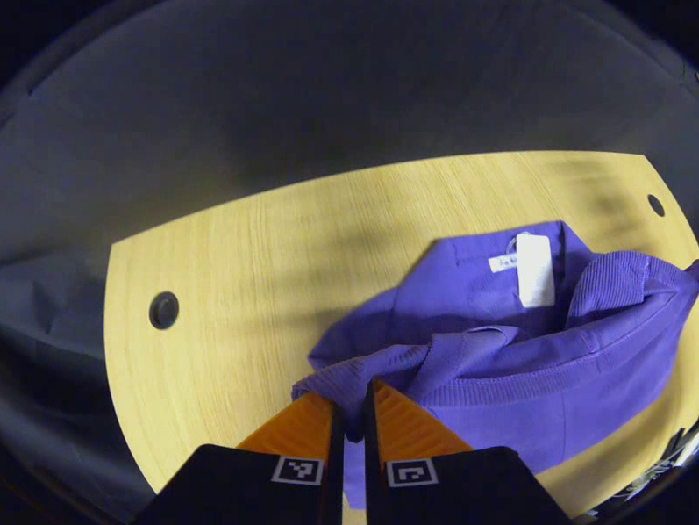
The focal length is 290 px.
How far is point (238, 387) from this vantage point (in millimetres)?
286

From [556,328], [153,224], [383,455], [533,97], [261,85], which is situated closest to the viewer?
[383,455]

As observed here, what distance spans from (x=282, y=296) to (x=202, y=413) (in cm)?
21.2

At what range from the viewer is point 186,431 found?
10.45 inches

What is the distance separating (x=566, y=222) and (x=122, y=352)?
715 mm

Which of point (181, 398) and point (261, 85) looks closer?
point (261, 85)

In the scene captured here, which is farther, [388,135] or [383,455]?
[388,135]

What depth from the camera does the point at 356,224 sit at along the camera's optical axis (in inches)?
13.82

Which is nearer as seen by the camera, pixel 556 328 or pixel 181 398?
pixel 556 328

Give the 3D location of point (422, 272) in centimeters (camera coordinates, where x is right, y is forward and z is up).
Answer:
(8.0, 30.2, -1.2)

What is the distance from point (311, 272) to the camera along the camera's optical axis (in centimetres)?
33.4

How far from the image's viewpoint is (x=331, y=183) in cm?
38.1

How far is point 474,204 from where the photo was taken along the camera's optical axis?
1.119ft

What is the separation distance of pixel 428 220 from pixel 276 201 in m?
0.210

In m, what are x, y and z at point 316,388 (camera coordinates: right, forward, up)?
(-0.016, 0.118, -0.066)

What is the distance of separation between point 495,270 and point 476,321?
7.3cm

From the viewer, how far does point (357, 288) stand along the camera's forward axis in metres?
0.318

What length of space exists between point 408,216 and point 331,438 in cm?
31.0

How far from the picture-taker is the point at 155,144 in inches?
7.81

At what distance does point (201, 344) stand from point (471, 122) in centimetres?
45.1

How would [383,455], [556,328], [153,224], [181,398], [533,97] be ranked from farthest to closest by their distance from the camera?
1. [153,224]
2. [181,398]
3. [556,328]
4. [533,97]
5. [383,455]

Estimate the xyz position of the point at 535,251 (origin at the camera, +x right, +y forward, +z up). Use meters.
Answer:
(0.230, 0.293, 0.017)

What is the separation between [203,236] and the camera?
1.232 feet
